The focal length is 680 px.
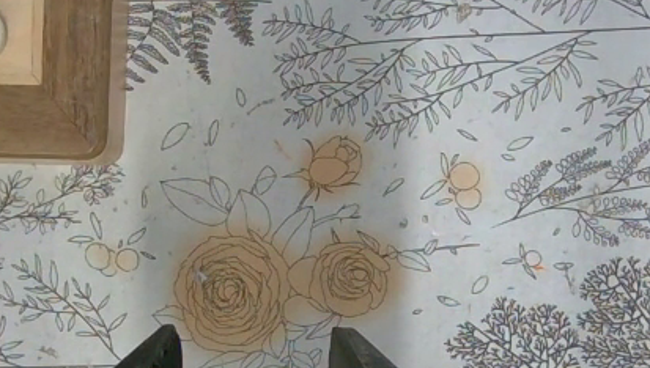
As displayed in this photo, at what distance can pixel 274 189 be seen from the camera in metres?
0.237

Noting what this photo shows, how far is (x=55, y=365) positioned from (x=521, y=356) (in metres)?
0.163

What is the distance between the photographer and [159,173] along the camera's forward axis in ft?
0.770

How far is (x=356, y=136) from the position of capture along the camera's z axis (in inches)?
9.44

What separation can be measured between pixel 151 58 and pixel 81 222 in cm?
6.2

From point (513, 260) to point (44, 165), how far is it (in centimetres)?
16.6

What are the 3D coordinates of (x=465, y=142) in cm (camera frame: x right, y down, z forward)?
(4.7, -1.4, 24.2)

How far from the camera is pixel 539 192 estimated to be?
24.2 centimetres

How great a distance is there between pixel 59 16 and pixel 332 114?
9.4cm

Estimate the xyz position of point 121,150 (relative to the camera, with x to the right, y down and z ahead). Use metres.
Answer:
(-0.071, -0.012, 0.234)

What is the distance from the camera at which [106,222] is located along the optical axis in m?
0.232

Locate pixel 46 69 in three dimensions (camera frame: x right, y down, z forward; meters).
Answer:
(-0.087, -0.036, 0.210)

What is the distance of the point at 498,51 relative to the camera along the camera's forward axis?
0.245 metres

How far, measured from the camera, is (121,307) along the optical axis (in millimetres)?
230

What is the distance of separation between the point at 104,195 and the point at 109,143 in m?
0.026

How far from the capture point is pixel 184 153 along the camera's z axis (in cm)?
23.6

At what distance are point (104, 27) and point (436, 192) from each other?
0.400ft

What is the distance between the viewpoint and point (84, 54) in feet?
0.693
